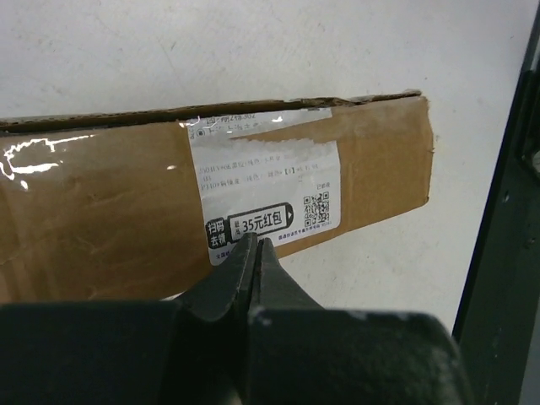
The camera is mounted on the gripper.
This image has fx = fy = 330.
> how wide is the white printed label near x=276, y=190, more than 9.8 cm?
no
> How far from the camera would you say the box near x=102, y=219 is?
12.1 cm
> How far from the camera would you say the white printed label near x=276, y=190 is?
15.2 cm
